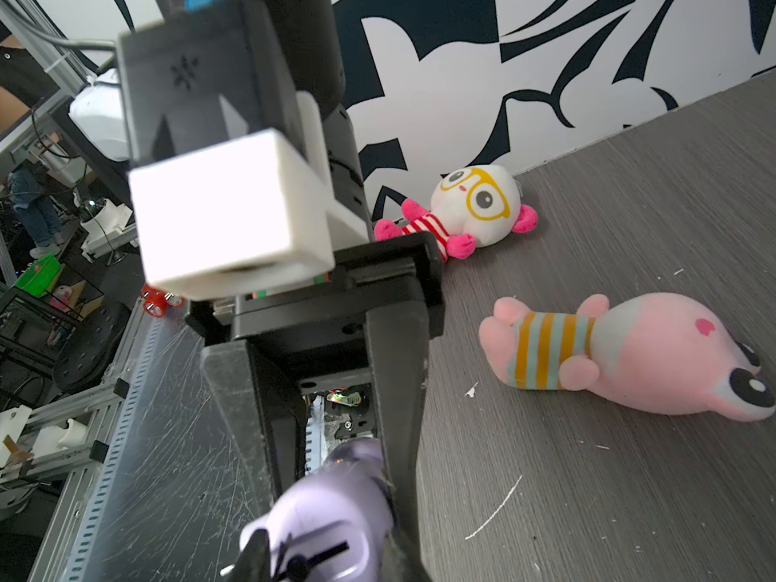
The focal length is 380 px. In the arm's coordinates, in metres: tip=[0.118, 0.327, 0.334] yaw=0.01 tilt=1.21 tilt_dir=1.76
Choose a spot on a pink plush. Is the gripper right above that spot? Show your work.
Pink plush: at (637, 355)
Going straight down, the gripper lands at: (346, 551)
Gap right in the picture ≈ 0.158 m
Gap up in the picture ≈ 0.163 m
Picture right, in the arm's axes = (cos(yaw), sin(yaw)) = (cos(0.01), sin(0.01)) = (1.000, 0.010)
Picture up, in the arm's axes = (-sin(yaw), cos(yaw)) = (-0.010, 1.000)
Move = gap right × picture right + gap up × picture up = 0.158 × (1.000, 0.010) + 0.163 × (-0.010, 1.000) = (0.156, 0.165) m
Target = tip + move = (0.118, 0.327) + (0.156, 0.165) = (0.274, 0.492) m
Length of the move = √(0.156² + 0.165²) = 0.227 m
Lined up (within 0.02 m)? 0.227 ≥ 0.02, so no
